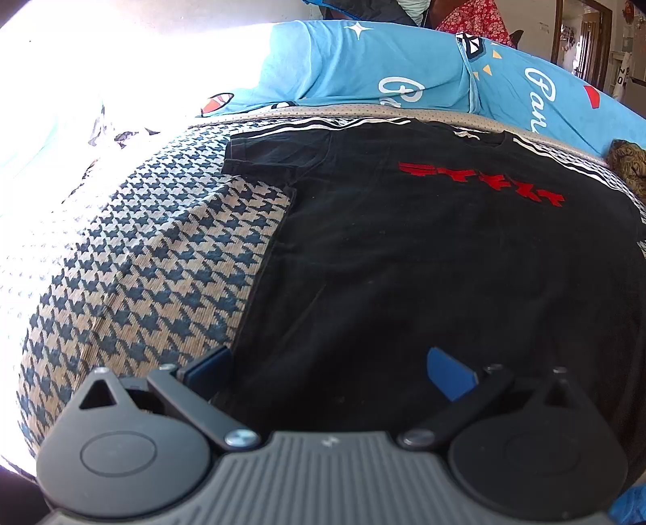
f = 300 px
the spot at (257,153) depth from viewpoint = 12.3 in
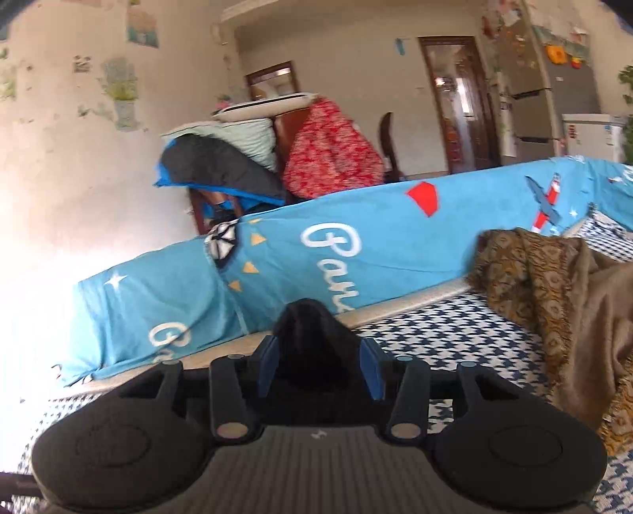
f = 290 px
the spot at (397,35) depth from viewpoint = 107.7 in
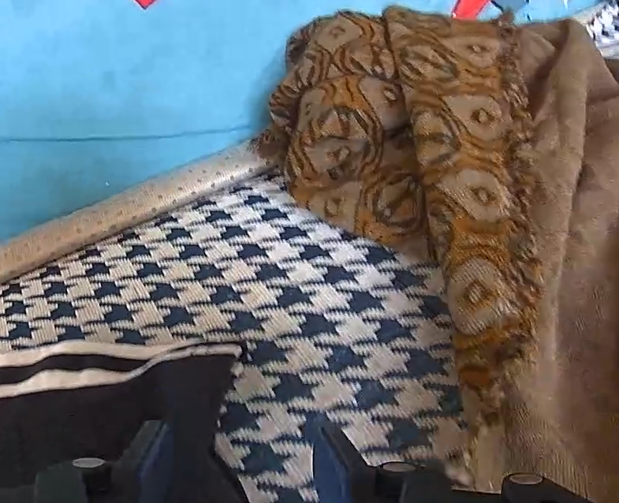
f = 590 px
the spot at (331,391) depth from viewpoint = 8.7 in
